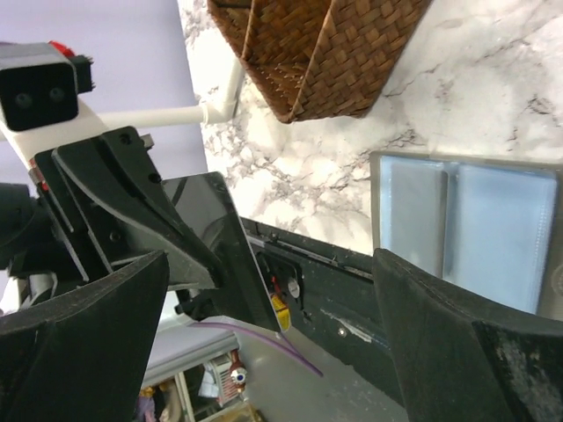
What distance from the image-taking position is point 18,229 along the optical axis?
0.245 m

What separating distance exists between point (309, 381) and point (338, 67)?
1.518ft

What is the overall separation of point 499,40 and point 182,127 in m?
0.653

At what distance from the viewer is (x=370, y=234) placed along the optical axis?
0.336 meters

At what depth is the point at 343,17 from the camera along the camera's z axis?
209 mm

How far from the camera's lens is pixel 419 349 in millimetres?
102

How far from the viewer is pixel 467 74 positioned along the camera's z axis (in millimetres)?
220

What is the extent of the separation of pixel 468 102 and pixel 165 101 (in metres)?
0.645

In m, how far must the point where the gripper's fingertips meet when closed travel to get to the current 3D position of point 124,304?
0.061

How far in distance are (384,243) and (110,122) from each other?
0.383 m

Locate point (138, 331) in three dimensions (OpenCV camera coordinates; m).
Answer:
(-0.050, 0.041, 0.118)

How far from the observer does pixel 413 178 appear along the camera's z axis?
0.262 meters

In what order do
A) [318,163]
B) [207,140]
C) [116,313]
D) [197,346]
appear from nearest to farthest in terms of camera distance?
[116,313]
[318,163]
[207,140]
[197,346]

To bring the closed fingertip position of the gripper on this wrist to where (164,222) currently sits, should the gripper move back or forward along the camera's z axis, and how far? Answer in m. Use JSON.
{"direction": "forward", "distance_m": 0.048}

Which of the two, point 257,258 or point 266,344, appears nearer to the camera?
point 257,258

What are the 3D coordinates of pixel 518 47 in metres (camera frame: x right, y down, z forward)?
(0.132, -0.093, 0.192)

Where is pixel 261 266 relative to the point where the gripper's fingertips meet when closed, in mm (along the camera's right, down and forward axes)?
(-29, 66, 400)

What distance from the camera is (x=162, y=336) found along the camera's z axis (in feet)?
2.551

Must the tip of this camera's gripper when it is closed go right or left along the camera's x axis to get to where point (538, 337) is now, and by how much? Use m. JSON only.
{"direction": "right", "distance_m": 0.047}

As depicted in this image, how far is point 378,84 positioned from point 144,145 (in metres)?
0.183

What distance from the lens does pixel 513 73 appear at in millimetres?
197

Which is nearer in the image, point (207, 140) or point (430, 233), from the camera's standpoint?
point (430, 233)

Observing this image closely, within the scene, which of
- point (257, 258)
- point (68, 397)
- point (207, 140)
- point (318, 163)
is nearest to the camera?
point (68, 397)

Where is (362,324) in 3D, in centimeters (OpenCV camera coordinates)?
(8.7, 12.4, 38.0)

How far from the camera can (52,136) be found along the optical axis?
0.219 meters

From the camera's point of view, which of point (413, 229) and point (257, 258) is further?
point (257, 258)

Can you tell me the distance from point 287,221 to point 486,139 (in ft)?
0.966
